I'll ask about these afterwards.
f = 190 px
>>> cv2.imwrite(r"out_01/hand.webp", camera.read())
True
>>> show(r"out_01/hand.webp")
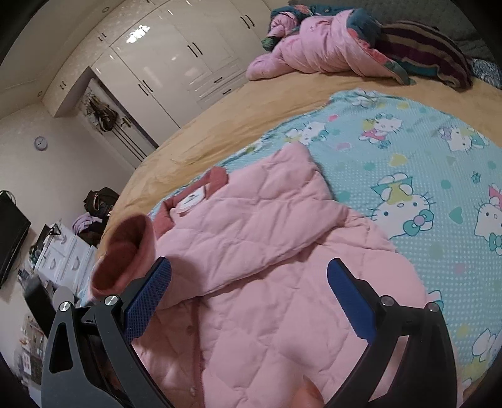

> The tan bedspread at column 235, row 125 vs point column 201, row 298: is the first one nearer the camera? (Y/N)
N
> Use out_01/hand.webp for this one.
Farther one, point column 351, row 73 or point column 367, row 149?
point column 351, row 73
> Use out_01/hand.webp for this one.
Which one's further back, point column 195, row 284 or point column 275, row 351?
point column 195, row 284
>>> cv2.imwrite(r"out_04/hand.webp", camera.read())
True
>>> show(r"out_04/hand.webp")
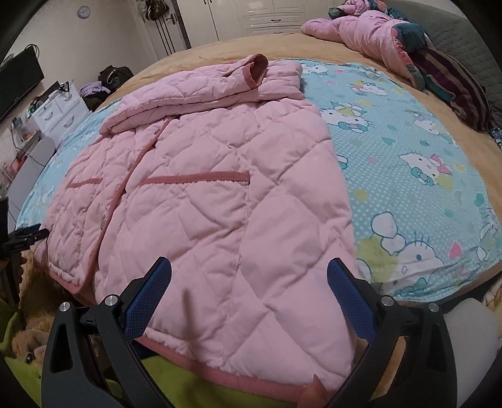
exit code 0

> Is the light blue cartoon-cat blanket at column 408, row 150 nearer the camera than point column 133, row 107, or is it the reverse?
the light blue cartoon-cat blanket at column 408, row 150
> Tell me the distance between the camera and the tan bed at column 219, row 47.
988 millimetres
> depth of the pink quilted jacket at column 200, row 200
175 millimetres
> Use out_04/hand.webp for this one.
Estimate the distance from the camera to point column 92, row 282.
159 millimetres
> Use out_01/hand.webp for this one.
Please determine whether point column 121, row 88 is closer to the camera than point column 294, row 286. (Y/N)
N
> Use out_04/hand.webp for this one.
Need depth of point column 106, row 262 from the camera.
163 millimetres
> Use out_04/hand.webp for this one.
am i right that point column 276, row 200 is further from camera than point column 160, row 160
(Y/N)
N
